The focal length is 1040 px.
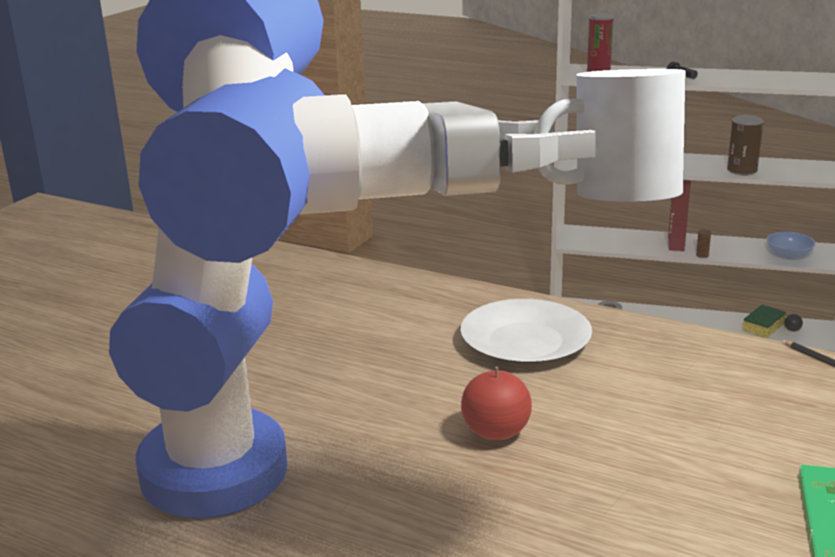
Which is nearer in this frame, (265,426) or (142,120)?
(265,426)

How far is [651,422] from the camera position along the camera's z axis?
100.8 cm

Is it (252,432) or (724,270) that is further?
(724,270)

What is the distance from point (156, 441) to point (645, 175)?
502mm

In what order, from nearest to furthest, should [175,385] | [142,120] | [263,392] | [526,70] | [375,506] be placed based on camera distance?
[175,385] → [375,506] → [263,392] → [142,120] → [526,70]

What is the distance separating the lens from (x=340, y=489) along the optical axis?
92.6 cm

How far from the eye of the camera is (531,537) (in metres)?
0.86

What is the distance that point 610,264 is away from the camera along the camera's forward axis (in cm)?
289.2

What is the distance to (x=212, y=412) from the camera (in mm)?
881

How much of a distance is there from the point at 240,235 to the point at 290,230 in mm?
2428

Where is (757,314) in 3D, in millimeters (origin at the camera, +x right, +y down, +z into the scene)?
(820, 87, 2508)

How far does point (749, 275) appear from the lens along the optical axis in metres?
2.80

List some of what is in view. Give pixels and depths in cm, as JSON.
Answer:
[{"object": "mug", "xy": [625, 134], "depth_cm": 71.2}]

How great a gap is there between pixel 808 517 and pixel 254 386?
1.809 ft

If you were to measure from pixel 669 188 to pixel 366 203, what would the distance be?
233.9 centimetres

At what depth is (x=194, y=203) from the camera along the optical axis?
2.144ft

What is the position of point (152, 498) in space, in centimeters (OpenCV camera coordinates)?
(-23.0, 19.1, 90.2)

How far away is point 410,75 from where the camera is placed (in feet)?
15.75
